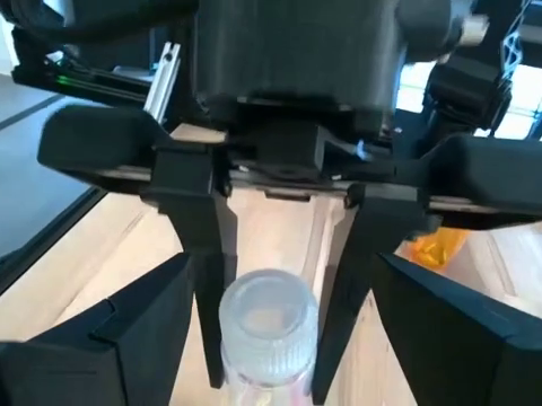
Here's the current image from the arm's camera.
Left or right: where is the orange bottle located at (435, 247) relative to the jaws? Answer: right
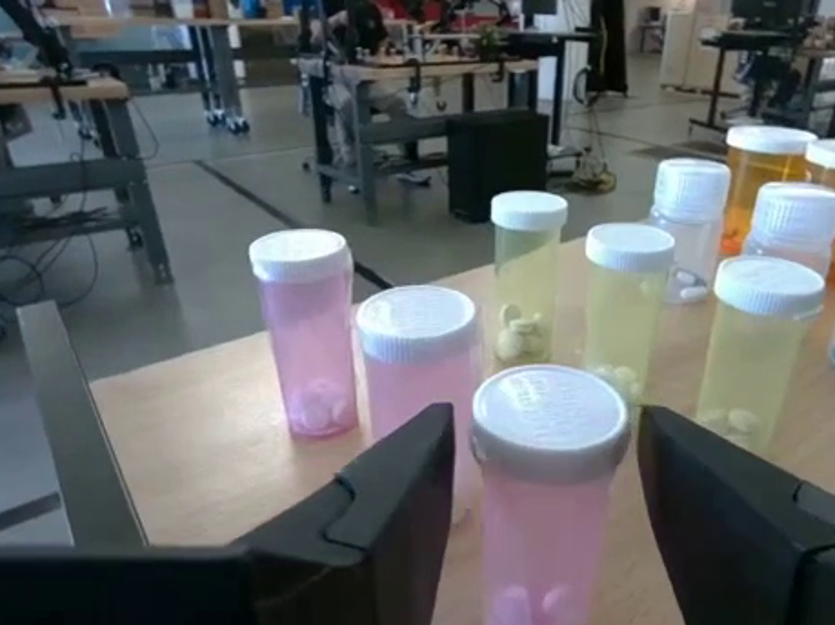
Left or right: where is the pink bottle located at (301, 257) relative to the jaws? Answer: left
